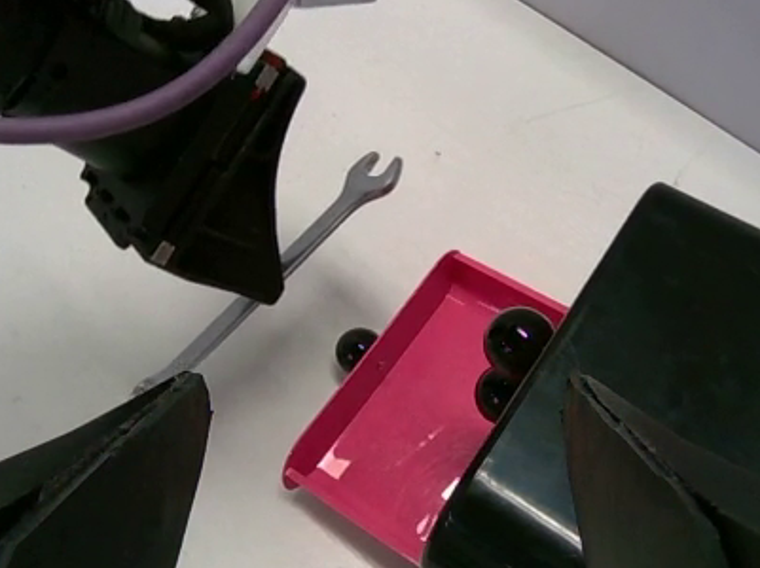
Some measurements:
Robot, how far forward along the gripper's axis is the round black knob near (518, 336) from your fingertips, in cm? 10.1 cm ahead.
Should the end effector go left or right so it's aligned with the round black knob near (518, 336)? Right.
